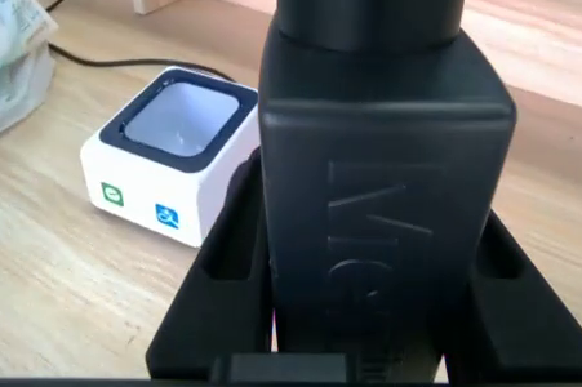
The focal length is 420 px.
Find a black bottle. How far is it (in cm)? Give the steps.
Pixel: (387, 107)
Edges: (263, 159), (503, 159)
Span in pixels = 503 - 263 = 240 px
Real span ~ 3.5 cm
Depth = focal length * real span / span in pixels = 420 * 3.5 / 240 = 6.1 cm
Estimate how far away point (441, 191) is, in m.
0.06
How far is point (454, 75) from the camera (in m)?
0.06
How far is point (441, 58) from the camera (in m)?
0.07
